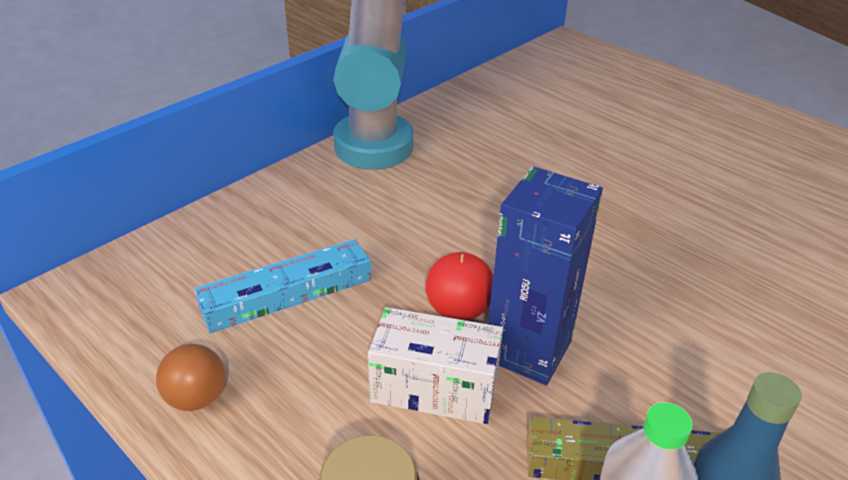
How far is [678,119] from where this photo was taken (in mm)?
1237

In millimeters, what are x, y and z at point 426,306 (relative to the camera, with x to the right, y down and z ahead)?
(3, 78, 884)

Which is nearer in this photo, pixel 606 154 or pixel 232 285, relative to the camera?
pixel 232 285

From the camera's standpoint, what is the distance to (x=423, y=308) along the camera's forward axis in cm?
88.1

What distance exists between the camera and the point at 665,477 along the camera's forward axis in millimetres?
520

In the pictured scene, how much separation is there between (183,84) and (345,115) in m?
1.94

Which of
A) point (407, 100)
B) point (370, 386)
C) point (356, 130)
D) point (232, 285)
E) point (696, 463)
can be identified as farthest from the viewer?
point (407, 100)

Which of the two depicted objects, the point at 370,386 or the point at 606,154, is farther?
the point at 606,154

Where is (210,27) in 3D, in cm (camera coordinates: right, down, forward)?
(-94.5, -94.0, 331.7)

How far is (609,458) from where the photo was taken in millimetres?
554

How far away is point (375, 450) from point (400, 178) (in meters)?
0.54

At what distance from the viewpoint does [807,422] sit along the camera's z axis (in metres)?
0.76

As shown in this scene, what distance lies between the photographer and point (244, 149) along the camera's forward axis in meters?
1.06

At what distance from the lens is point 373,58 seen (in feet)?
3.28

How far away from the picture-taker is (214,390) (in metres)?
0.74

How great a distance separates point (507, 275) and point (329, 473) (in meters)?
0.26

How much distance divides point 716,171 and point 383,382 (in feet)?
2.14

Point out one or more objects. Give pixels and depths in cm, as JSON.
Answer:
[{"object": "ball", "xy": [190, 377], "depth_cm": 72.0}]
